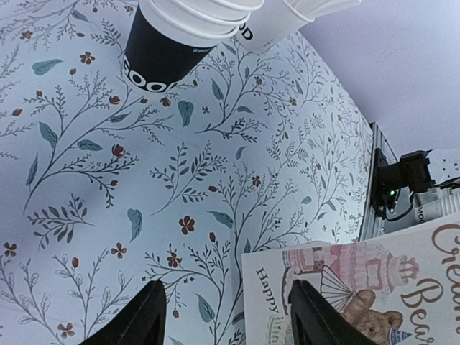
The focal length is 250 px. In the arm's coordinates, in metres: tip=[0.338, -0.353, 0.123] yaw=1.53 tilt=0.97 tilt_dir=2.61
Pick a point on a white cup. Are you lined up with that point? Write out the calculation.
White cup: at (277, 19)
Going straight down, the gripper lands at: (148, 273)
Error right in the picture ≈ 0.112 m
Error up in the picture ≈ 0.321 m
Picture right, in the arm's axes = (cos(yaw), sin(yaw)) = (cos(1.53), sin(1.53)) = (0.041, 0.999)
Picture up, in the arm's axes = (-sin(yaw), cos(yaw)) = (-0.999, 0.041)
Move = error right × picture right + error up × picture up = 0.112 × (0.041, 0.999) + 0.321 × (-0.999, 0.041) = (-0.316, 0.125) m
Target = tip + move = (0.338, -0.353) + (-0.316, 0.125) = (0.022, -0.228) m
Distance to move = √((-0.316)² + 0.125²) = 0.340 m
Lined up (within 0.02 m)? 0.340 ≥ 0.02, so no
